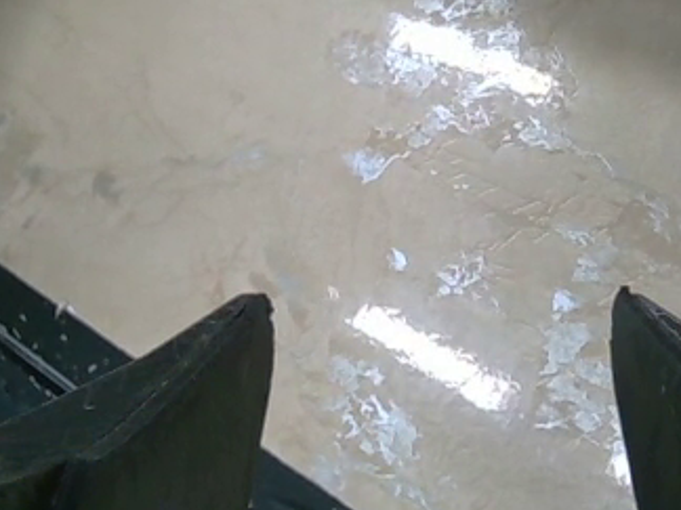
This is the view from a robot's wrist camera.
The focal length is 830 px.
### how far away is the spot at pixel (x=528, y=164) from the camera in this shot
Depth: 13.4 in.

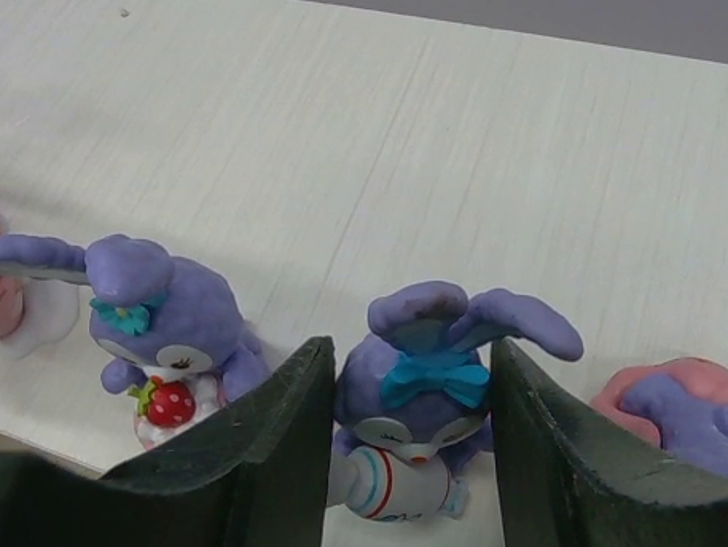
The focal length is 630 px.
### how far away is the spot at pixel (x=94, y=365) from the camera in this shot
Depth: 8.2 in.

